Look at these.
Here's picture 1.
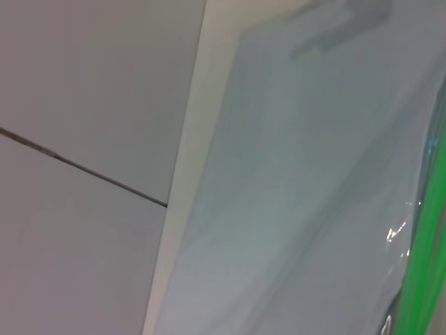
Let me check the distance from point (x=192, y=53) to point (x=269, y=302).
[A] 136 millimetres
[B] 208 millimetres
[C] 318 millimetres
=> [C]
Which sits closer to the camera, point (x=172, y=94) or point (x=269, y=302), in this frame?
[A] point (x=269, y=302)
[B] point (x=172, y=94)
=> [A]
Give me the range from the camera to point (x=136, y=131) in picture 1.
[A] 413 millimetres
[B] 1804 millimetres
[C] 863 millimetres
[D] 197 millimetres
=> [A]
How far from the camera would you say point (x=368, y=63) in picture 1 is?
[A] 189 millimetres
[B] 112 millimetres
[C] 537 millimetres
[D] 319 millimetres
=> [D]
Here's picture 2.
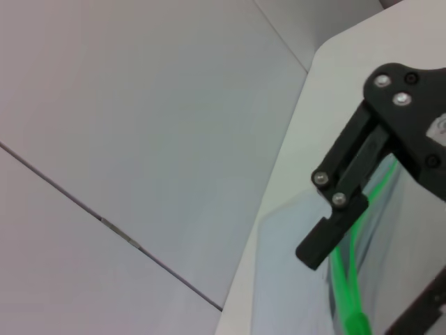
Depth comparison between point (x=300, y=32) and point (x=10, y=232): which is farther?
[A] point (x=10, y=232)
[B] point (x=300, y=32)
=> [B]
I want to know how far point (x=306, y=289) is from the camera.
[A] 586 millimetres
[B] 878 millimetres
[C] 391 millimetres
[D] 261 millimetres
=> [C]
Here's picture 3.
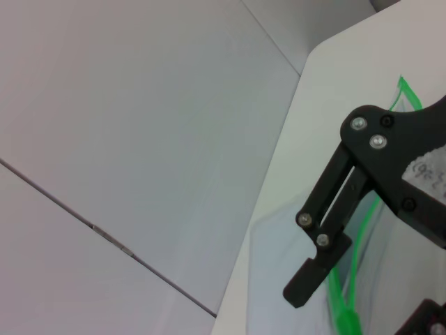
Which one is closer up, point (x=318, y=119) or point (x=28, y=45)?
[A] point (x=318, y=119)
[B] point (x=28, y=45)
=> [B]
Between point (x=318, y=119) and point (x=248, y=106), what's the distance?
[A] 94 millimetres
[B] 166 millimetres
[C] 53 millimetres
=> [A]
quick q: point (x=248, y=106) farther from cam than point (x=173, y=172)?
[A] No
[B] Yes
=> [B]
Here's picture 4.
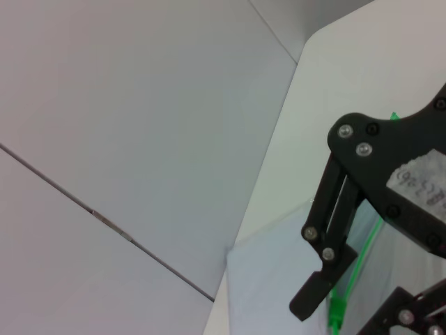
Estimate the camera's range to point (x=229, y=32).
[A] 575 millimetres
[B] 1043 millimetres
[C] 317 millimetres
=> [A]
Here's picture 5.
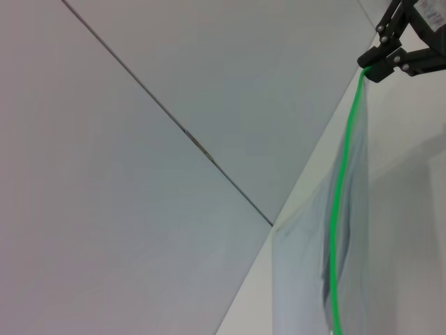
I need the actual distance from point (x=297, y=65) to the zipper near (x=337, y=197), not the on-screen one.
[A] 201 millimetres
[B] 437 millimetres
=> [A]
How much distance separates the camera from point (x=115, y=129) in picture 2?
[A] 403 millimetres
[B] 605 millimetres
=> [A]
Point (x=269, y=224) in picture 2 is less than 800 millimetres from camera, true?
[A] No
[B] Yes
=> [B]
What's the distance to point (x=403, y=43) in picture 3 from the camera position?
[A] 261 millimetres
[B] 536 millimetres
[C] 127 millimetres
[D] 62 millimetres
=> [B]
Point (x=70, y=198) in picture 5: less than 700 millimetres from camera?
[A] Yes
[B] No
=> [A]
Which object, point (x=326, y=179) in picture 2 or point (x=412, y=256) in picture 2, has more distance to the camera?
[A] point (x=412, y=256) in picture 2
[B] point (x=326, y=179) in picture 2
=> [A]
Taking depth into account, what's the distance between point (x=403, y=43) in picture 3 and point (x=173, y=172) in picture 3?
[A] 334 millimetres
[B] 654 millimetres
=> [A]
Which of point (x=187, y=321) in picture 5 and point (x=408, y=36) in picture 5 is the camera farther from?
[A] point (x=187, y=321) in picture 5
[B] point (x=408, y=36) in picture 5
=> [B]
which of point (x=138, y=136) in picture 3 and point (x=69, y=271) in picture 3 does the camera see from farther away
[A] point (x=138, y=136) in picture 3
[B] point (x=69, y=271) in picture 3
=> [A]
